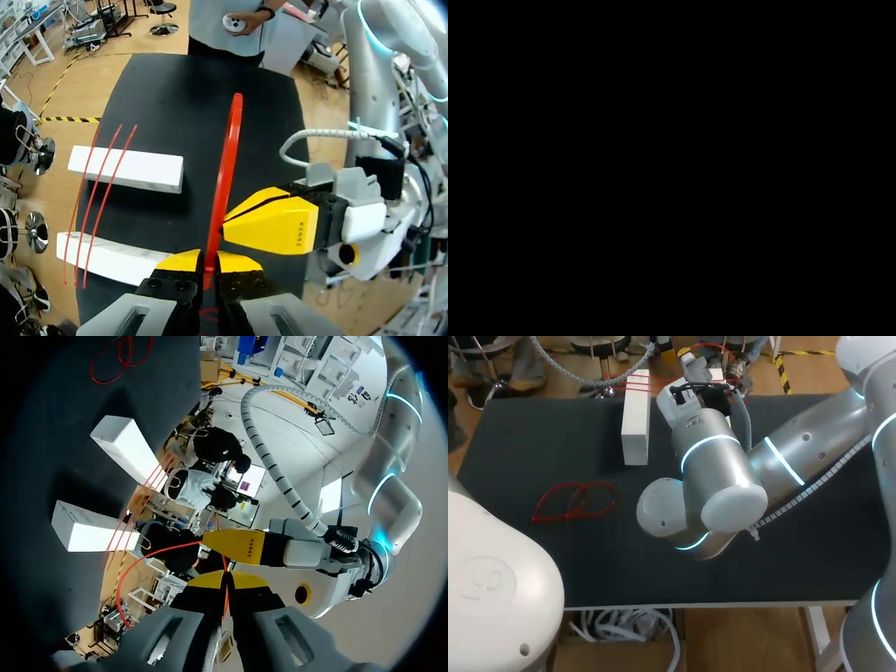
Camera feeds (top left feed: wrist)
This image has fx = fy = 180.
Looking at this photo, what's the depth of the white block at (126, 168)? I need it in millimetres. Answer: 332 mm
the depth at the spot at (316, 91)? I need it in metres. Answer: 1.873 m
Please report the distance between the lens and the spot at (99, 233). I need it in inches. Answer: 14.5 in
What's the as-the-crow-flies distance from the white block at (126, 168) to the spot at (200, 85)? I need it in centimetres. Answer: 38.3 cm
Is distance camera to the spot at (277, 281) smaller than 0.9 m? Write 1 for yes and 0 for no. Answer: 1
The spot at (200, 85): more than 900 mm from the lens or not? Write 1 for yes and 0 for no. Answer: 0
